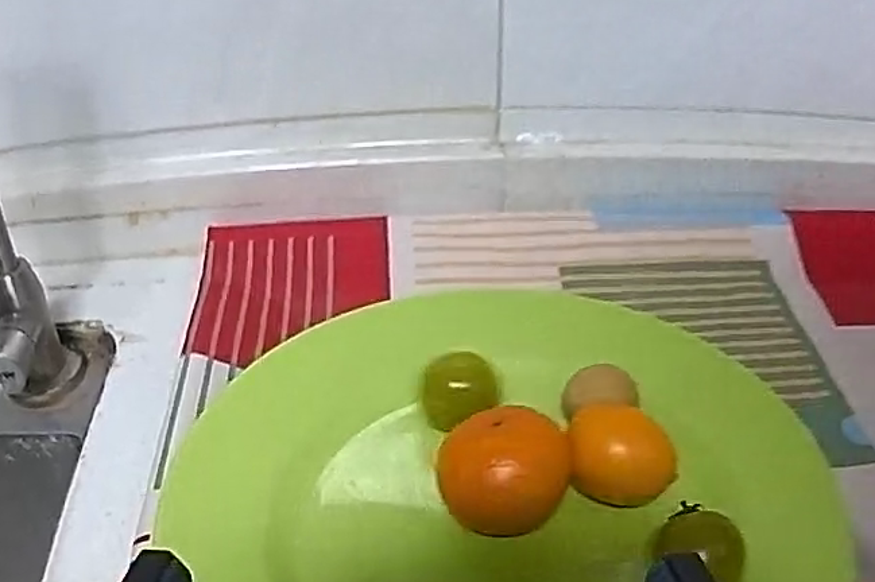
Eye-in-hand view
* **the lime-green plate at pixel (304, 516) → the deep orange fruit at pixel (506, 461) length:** 7 cm
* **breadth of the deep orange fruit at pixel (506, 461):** 4 cm
